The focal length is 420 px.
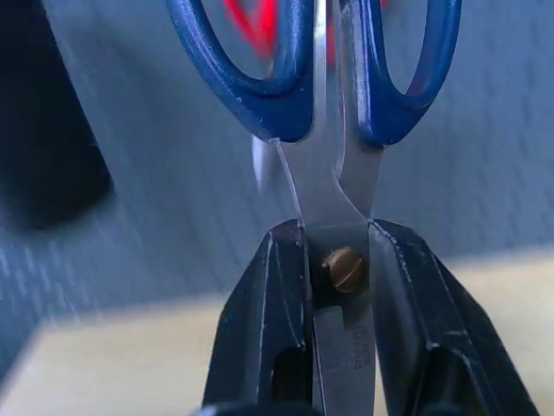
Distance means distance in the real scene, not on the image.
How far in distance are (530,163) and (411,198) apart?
82 mm

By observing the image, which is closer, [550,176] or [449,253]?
[550,176]

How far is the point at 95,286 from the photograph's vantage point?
389 millimetres

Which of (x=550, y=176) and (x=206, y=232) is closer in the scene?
(x=550, y=176)

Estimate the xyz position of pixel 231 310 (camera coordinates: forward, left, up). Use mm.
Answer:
(72, 8, -17)

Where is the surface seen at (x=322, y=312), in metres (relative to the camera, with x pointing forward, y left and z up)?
(0.097, -0.011, -0.024)

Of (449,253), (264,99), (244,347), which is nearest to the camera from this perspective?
(244,347)

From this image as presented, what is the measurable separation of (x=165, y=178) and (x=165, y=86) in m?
0.071

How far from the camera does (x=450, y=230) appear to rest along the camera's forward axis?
31.1cm

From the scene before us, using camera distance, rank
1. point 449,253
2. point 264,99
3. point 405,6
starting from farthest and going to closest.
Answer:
point 449,253
point 405,6
point 264,99

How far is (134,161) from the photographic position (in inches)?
11.81

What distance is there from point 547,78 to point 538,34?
2.9 centimetres

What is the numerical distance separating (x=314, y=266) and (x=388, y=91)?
0.044 m

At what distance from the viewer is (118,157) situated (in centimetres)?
30.0

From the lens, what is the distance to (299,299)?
7.1cm

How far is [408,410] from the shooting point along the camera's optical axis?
2.74 inches

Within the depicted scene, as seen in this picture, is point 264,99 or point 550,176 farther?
point 550,176

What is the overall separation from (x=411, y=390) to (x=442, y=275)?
2.1 cm

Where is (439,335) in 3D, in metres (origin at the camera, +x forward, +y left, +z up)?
(0.064, -0.025, -0.020)

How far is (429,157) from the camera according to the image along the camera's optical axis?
277mm

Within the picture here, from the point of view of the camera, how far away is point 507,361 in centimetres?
6.2

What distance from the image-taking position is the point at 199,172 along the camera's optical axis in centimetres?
30.1

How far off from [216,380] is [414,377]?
0.032m
